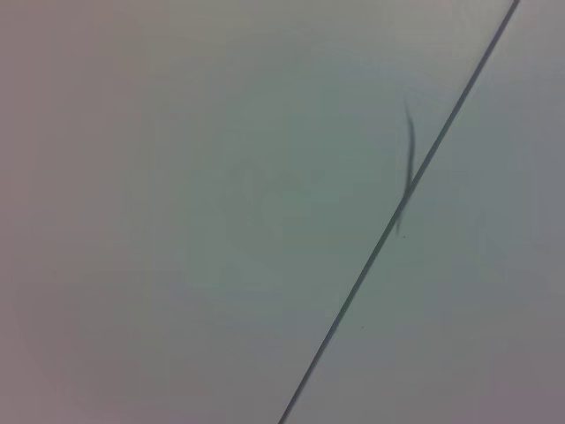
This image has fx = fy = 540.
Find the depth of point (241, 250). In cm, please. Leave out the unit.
40.3
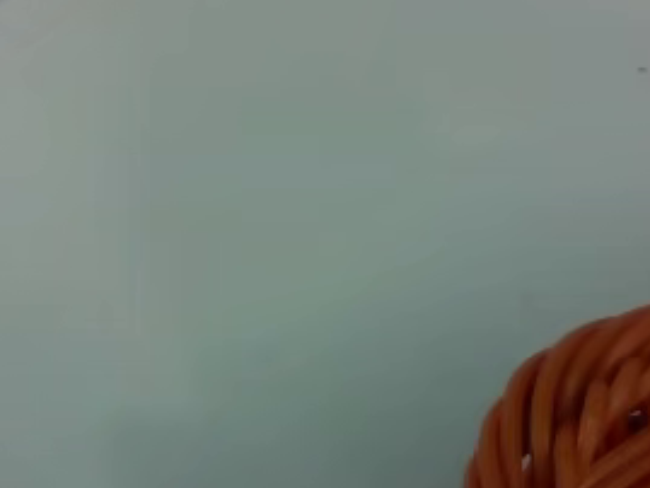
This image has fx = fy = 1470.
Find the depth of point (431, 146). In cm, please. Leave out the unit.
35.1
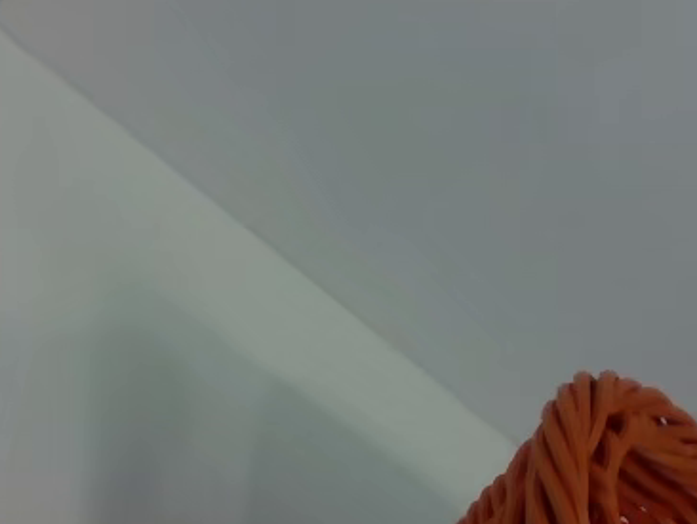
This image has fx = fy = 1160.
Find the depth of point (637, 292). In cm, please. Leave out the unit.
50.6
